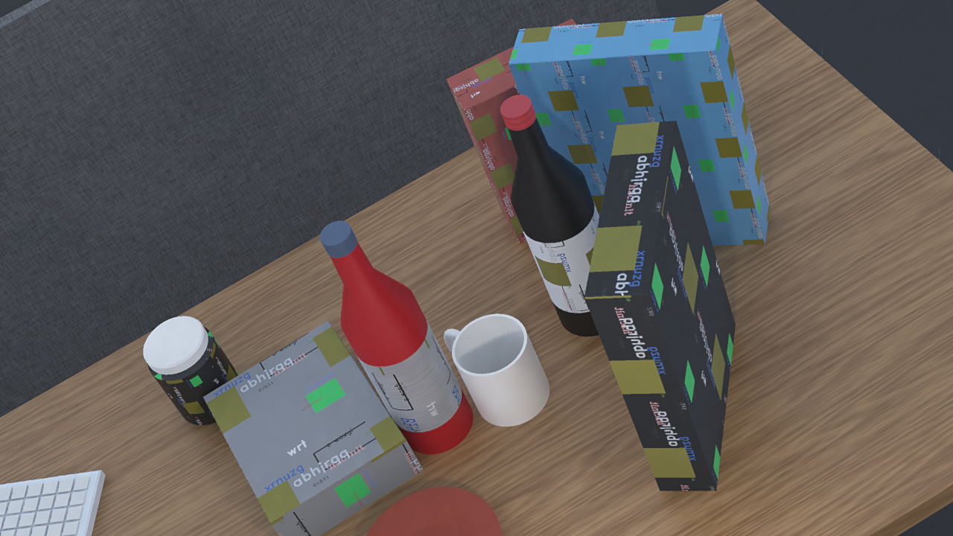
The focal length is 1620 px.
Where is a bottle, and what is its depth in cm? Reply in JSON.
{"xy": [553, 215], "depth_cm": 156.2}
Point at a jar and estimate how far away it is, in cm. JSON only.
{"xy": [187, 365], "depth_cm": 170.4}
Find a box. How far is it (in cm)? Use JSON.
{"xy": [649, 87], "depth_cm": 156.6}
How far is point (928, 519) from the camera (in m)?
2.22
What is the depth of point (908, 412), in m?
1.52
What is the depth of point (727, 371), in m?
1.60
